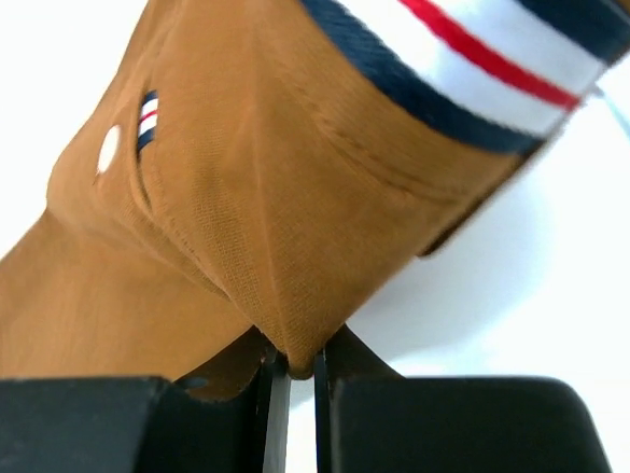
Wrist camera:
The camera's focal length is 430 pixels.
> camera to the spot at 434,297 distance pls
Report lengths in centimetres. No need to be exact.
about 23 cm
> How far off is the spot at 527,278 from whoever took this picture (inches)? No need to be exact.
about 8 in
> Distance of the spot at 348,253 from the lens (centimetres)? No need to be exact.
about 9 cm
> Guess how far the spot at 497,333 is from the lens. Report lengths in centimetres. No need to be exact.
about 22 cm
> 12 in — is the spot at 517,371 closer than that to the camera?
yes
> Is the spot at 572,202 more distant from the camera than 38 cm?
no
